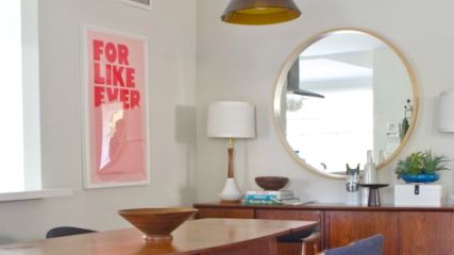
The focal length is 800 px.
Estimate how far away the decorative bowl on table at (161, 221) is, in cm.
346.7
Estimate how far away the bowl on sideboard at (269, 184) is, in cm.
575.4
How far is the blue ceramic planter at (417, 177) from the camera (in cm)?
522.3
